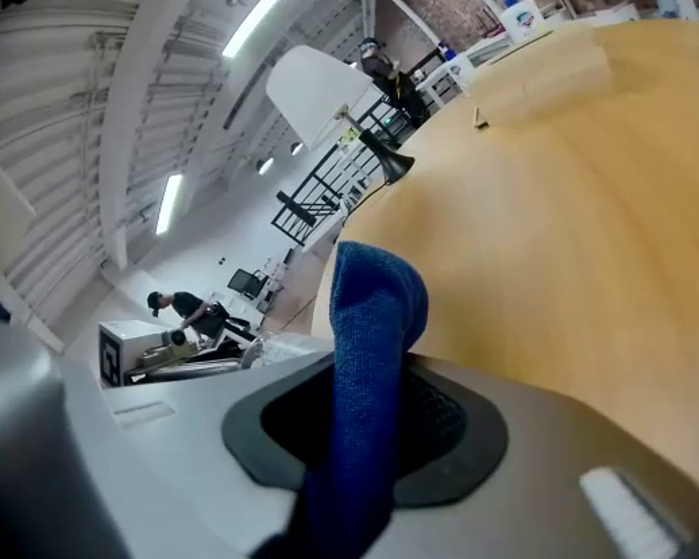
**Question:** So how far is the point seen at (x=375, y=320) from the spot at pixel (x=343, y=93)? Tell me briefly.
**Answer:** Approximately 41 centimetres.

**Question:** What distance is the spot at pixel (x=518, y=319) from the camera at? Answer in a sentence.
**Answer:** That's 11 centimetres.

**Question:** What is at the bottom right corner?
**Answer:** It is a white-bristled brush.

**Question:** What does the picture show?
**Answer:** A tilted wrist-camera view shows a blue cloth in front of a wooden tabletop, with people working in a large white-ceilinged room behind.

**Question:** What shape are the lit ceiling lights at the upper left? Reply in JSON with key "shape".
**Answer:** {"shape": "long, straight strips"}

**Question:** Find which of the point seen at (x=375, y=320) and the spot at pixel (x=263, y=81) lies farther from the camera. Answer in a sentence.
**Answer:** The spot at pixel (x=263, y=81) is farther.

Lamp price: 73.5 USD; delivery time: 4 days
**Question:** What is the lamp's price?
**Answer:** The lamp's price is 73.5 USD.

